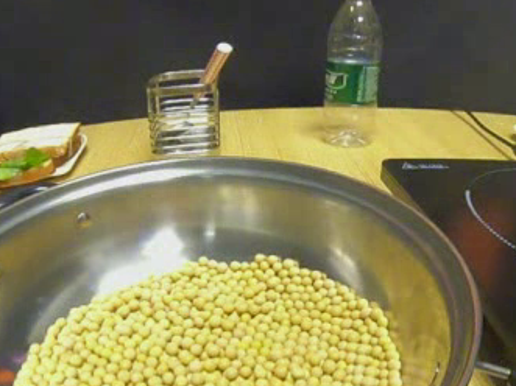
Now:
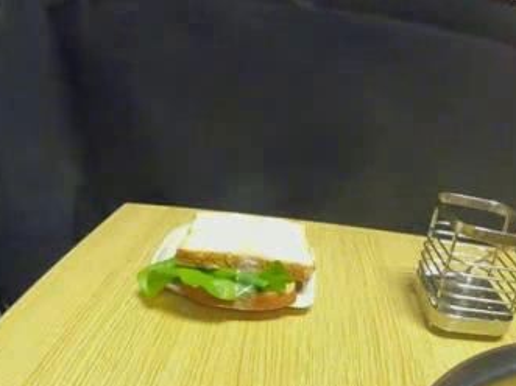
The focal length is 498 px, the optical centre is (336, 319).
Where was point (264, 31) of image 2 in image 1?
out of view
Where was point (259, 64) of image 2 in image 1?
[54, 19]
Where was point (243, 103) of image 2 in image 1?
[49, 51]
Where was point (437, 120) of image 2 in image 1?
[202, 25]
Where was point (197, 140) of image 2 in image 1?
[23, 88]
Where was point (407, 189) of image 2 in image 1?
hidden
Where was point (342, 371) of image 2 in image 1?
hidden
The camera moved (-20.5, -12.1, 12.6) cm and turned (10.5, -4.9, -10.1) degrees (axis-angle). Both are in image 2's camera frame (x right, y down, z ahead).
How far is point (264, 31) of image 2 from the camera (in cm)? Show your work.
Match in image 1: out of view, so can't triangulate
Depth: about 53.2 cm
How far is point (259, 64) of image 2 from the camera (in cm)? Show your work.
Match in image 1: (54, 19)
Lens distortion: too large to triangulate
Depth: about 56.1 cm
